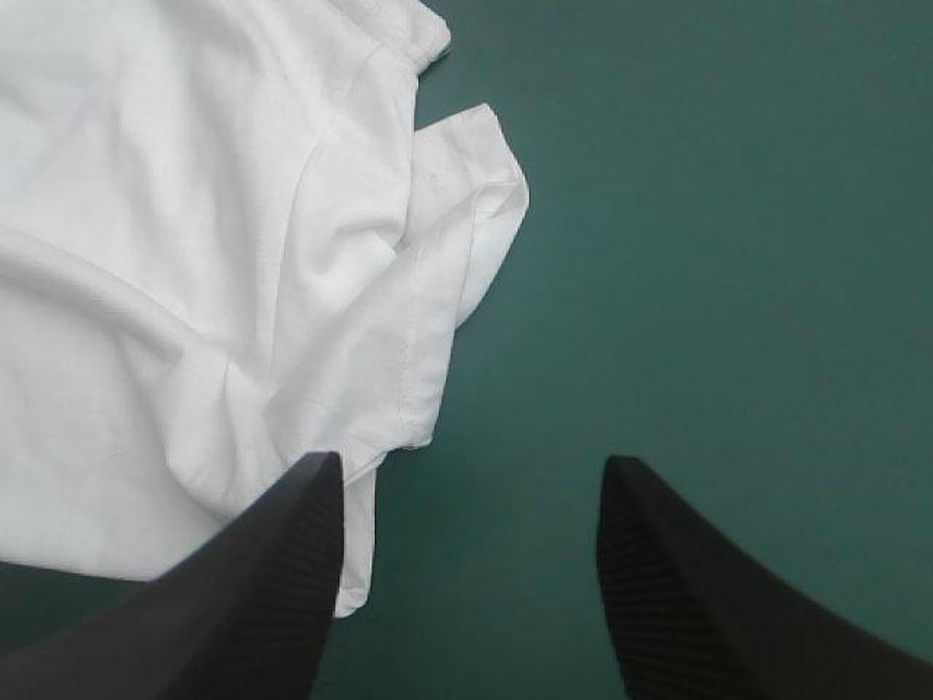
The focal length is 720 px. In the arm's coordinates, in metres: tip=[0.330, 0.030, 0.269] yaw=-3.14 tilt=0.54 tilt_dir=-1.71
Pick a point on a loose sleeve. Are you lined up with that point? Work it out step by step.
Loose sleeve: pixel (451, 220)
Spot straight below the gripper: (426, 467)
Error right in the picture: about 0.006 m
Error up in the picture: about 0.101 m
Picture right, in the arm's axes = (cos(yaw), sin(yaw)) = (cos(-3.14), sin(-3.14)) = (-1.000, -0.002)
Picture up, in the arm's axes = (-sin(yaw), cos(yaw)) = (0.002, -1.000)
Move = error right * picture right + error up * picture up = 0.006 * (-1.000, -0.002) + 0.101 * (0.002, -1.000) = (-0.006, -0.101) m
Goal = tip + move = (0.330, 0.030) + (-0.006, -0.101) = (0.324, -0.071) m
Length of the move = sqrt((-0.006)^2 + (-0.101)^2) = 0.101 m
Lined up (within 0.02 m)? 0.101 >= 0.02, so no
